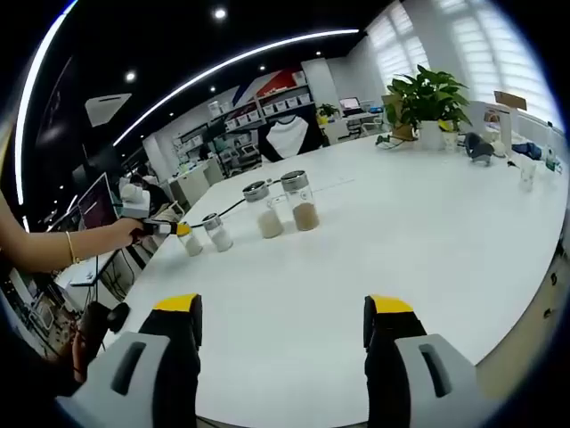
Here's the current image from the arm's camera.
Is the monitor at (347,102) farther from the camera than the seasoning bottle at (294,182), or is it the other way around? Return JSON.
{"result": "monitor"}

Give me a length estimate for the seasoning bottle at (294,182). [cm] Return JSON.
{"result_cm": 13}

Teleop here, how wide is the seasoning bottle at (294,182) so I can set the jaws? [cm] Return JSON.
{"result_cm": 5}

